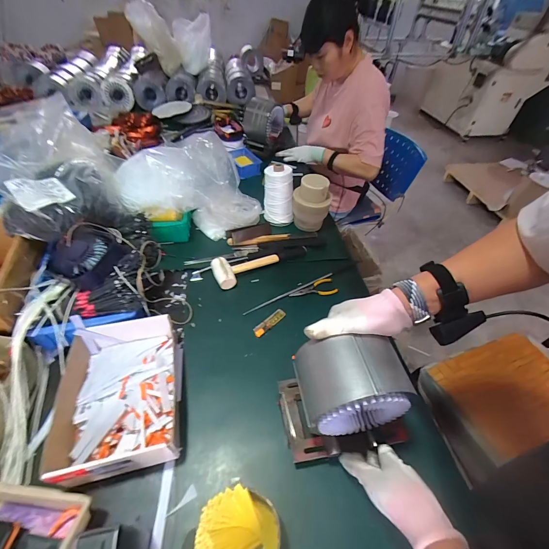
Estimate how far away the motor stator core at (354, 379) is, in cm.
42.2
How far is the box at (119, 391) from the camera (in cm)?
50.2
